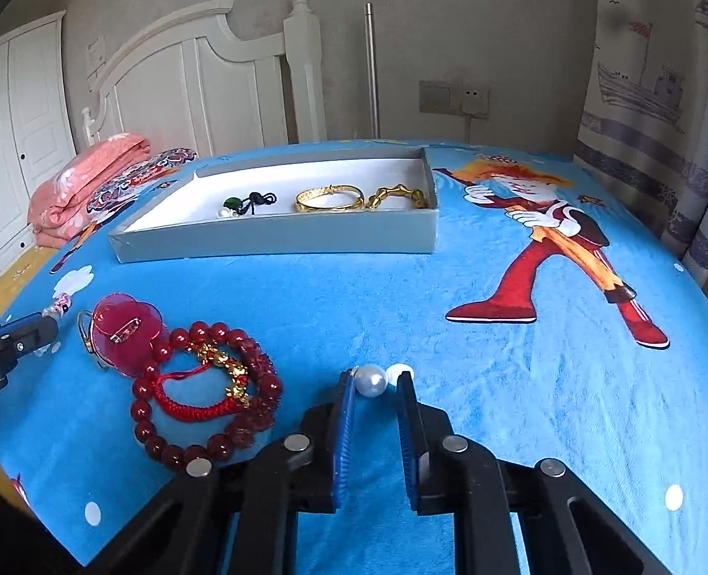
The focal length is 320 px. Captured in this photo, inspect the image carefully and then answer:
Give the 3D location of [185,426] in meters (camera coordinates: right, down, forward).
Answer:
(-0.079, 0.062, 0.121)

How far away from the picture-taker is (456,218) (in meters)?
0.250

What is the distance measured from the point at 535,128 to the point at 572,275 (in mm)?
664

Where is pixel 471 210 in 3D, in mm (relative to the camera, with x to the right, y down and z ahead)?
(103, -69, 261)

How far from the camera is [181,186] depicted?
1.131ft

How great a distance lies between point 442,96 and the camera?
0.678 m

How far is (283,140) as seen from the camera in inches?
34.22

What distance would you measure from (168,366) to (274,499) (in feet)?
0.414

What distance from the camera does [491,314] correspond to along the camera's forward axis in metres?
0.161

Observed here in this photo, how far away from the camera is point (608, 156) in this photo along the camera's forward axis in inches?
13.62

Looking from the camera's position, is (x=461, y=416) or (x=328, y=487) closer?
(x=328, y=487)

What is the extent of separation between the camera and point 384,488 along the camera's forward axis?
97mm

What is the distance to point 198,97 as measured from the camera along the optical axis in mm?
861

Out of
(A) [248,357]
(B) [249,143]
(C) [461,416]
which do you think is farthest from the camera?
(B) [249,143]

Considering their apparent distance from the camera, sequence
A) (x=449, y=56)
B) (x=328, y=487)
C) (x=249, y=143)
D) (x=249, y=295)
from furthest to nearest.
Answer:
1. (x=249, y=143)
2. (x=449, y=56)
3. (x=249, y=295)
4. (x=328, y=487)

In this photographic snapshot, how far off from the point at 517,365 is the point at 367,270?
0.108 metres

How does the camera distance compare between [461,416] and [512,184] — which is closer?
[461,416]

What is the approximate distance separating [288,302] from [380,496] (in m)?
0.120

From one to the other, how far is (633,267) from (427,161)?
214 mm

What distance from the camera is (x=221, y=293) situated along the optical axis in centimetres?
19.9

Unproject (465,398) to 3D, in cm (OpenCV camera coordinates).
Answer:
(4.7, 4.7, 12.4)

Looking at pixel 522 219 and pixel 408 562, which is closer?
pixel 408 562

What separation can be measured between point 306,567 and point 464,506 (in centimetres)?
6.7
